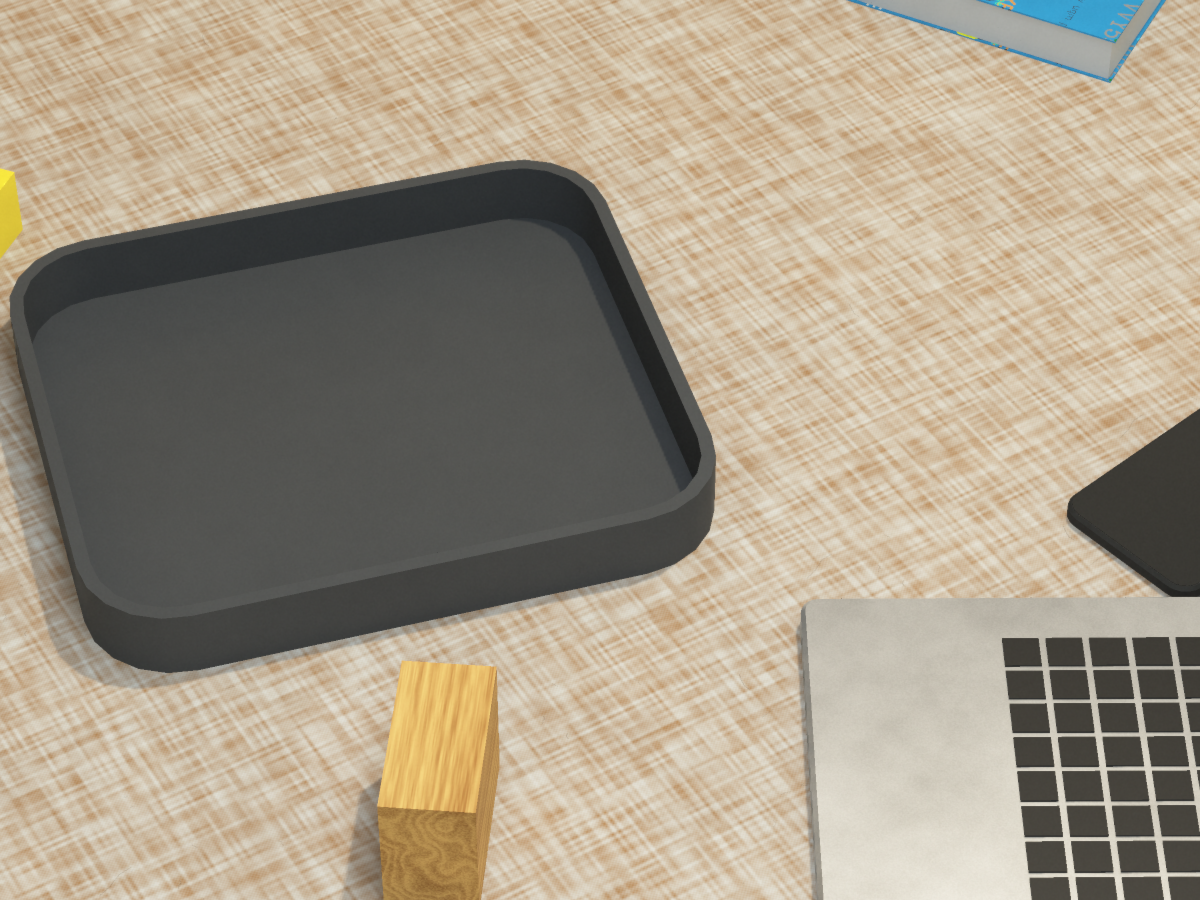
What depth would a depth sensor at the camera report for the block located at [439, 782]?
(A) 0.56 meters (B) 1.46 meters (C) 2.37 meters (D) 0.90 meters

(B)

what depth is the tray located at [356, 414] at
(A) 1.70 meters (B) 15.81 meters (C) 3.57 meters (D) 7.52 meters

(A)

So is the spot at [519, 559] further from the camera than 3.9 meters, would you say?
(A) No (B) Yes

(A)

does the camera sit more than 4 meters from the spot at [924, 22]
(A) Yes (B) No

(B)

Find the distance between the block located at [439, 782] and the tray located at [356, 414].
(A) 0.29 meters (B) 0.08 meters (C) 0.16 meters

(A)

